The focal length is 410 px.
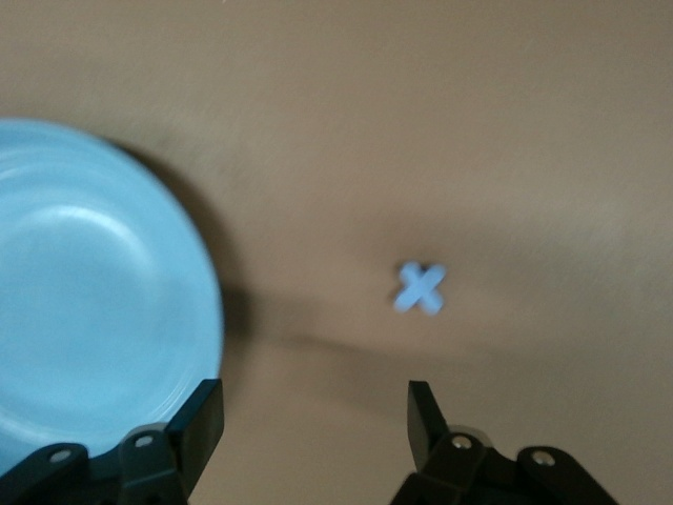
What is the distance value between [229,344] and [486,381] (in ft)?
0.478

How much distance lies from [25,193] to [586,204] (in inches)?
11.60

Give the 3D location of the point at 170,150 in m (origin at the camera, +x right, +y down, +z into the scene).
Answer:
(-0.089, -0.056, 0.215)

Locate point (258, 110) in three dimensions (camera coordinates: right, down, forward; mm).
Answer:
(-42, -76, 211)

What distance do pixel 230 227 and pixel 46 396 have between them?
0.144 m

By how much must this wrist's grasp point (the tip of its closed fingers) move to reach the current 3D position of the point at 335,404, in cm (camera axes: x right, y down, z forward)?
(0.8, 2.2, 6.8)

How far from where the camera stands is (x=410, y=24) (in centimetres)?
20.4

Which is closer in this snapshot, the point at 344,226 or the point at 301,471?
the point at 344,226

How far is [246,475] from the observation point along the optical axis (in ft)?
0.789

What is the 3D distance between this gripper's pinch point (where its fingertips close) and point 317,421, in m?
0.077

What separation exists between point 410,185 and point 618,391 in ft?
0.541

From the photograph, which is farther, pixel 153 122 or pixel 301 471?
pixel 301 471

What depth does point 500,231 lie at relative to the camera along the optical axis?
216mm

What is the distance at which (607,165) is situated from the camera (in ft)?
0.688

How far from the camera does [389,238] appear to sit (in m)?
0.218

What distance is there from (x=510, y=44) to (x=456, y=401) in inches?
7.54

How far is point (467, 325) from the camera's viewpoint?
22.4 centimetres

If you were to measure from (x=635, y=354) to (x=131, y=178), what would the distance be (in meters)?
0.281

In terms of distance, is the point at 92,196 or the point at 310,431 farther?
the point at 310,431

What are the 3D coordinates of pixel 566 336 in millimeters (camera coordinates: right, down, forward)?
(125, 44, 223)

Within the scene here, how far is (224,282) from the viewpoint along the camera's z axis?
224 mm

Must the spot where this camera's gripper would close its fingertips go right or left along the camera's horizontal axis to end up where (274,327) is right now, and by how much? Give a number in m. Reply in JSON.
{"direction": "left", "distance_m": 0.026}

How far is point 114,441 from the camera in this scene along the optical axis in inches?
8.87

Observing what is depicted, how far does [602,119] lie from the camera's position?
0.678ft

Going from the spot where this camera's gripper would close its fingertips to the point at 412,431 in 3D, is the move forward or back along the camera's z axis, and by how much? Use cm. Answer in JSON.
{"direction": "back", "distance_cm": 1.9}
